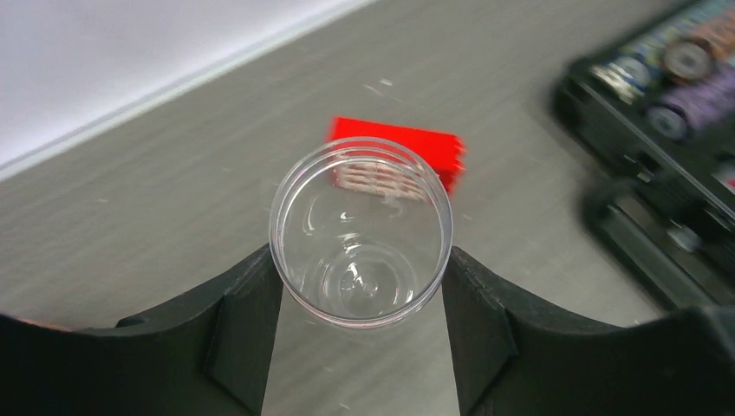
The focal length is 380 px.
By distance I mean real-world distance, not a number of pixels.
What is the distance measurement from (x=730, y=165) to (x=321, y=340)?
34.8 centimetres

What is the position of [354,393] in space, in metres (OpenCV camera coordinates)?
(-0.009, 0.130, 0.265)

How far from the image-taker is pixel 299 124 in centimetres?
36.0

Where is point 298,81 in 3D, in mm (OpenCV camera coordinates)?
(-70, -133, 383)

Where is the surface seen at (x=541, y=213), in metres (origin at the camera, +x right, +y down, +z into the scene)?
(0.150, 0.003, 0.322)

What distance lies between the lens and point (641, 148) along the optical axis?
0.291m

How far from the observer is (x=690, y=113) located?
11.14 inches

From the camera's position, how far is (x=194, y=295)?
0.094 m

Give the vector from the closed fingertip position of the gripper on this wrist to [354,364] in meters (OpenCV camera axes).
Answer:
(-0.007, 0.095, 0.123)

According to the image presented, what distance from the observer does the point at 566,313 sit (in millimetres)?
83

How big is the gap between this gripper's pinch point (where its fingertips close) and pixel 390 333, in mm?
153

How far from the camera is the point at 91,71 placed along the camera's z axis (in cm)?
33.9

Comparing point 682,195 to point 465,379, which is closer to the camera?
point 465,379

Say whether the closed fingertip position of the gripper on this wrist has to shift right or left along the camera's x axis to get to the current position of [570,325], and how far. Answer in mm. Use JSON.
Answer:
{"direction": "right", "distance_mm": 42}

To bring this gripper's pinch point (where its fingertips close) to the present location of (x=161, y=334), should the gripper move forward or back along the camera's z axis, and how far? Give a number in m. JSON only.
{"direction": "back", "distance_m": 0.085}

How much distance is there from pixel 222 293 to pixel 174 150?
0.989 ft

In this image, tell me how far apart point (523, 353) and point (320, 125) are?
31.8cm

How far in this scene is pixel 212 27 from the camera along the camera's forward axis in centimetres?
37.5

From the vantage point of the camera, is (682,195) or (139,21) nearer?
(682,195)

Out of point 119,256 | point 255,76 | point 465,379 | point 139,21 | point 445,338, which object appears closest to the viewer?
point 465,379

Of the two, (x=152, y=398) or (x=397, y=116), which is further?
(x=397, y=116)

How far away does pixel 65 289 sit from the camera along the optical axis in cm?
29.5

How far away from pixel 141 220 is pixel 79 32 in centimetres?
16.6

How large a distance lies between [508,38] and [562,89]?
0.111m

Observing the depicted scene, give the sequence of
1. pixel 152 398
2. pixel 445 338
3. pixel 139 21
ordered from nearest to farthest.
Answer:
pixel 152 398, pixel 445 338, pixel 139 21

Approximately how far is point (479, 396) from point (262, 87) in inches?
14.07

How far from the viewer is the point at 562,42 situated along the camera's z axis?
407 millimetres
